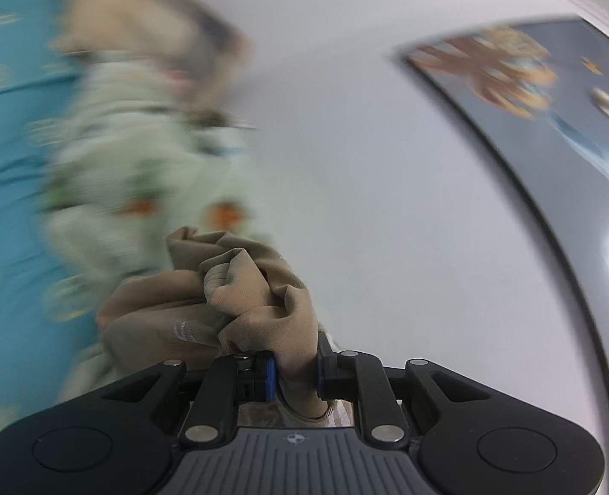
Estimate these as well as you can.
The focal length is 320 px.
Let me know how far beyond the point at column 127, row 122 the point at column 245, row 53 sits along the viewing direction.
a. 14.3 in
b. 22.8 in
b.
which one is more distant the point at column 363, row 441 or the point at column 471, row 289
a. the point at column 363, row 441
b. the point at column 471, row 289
b.
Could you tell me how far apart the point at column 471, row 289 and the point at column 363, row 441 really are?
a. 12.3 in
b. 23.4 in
b.
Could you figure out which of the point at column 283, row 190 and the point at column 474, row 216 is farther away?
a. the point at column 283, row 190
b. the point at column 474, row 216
a.
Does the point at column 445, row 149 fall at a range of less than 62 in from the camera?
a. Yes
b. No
a.
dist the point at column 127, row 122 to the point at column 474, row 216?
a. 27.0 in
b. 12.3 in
a.
